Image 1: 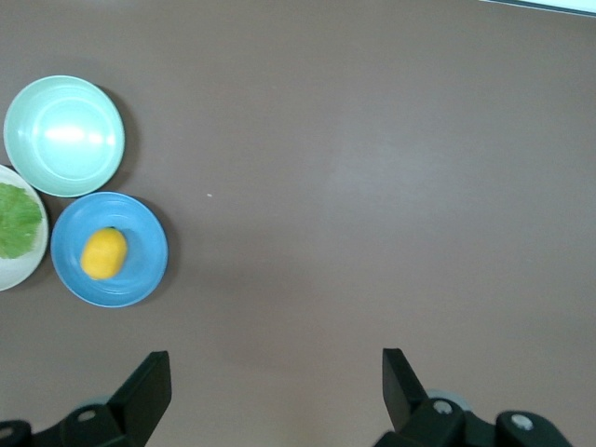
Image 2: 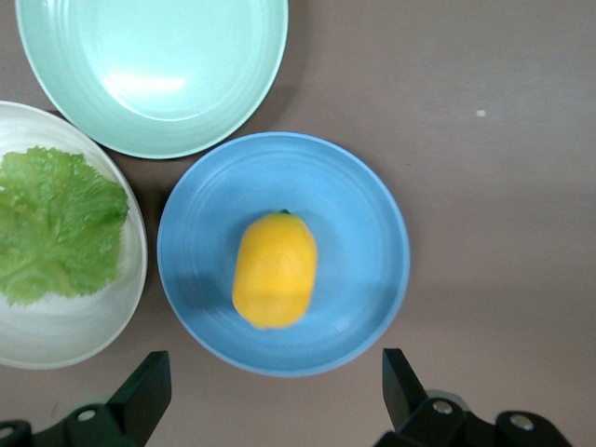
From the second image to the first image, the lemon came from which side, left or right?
Right
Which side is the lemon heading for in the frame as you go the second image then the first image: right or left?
Left
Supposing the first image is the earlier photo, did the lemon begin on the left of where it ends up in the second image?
Yes
